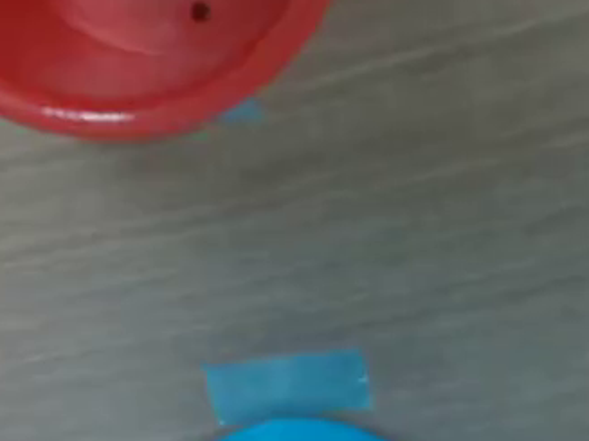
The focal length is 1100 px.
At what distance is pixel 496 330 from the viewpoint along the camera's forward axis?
0.946ft

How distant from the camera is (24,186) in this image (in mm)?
290

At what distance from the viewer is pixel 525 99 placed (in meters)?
0.273

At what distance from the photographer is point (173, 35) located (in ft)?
0.889

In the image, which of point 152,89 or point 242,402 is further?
point 242,402

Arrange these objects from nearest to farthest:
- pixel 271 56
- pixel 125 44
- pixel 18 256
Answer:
pixel 271 56 < pixel 125 44 < pixel 18 256

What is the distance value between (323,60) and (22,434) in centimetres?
13.3

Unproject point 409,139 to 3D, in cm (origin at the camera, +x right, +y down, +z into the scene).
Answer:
(2.9, -2.0, 27.8)

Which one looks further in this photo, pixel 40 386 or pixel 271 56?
pixel 40 386

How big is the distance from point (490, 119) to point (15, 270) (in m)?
0.130

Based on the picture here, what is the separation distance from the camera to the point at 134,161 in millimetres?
286

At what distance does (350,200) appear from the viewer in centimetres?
28.3

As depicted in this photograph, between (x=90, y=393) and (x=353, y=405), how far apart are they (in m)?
0.072

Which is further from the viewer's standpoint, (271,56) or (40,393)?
(40,393)

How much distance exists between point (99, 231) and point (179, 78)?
74 mm

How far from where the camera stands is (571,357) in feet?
0.946

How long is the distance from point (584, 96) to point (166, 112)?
4.58 inches

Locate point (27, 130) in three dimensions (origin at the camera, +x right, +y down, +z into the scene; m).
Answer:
(-0.067, -0.022, 0.286)

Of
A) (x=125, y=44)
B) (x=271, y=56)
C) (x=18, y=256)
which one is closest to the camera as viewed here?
(x=271, y=56)

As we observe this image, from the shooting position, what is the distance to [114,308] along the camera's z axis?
0.971 ft

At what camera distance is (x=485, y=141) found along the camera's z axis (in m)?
0.277

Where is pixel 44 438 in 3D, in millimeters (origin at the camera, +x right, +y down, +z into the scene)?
(-69, 61, 307)

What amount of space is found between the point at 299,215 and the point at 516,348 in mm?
68
